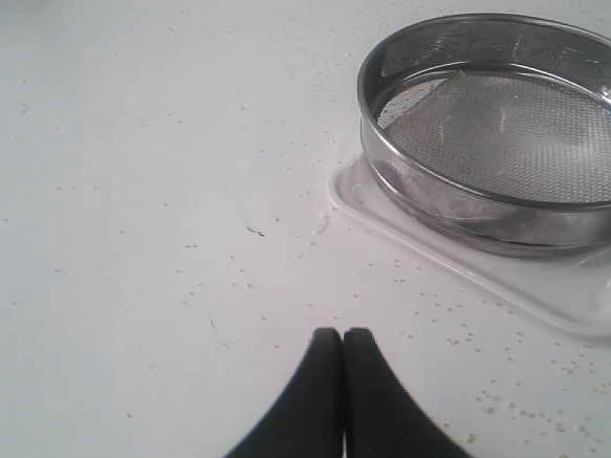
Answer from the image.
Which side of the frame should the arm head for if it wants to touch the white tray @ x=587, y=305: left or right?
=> Right
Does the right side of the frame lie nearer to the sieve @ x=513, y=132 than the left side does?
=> Yes
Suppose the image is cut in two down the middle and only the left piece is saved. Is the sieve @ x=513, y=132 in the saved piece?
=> No
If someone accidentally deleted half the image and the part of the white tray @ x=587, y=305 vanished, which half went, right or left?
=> Right
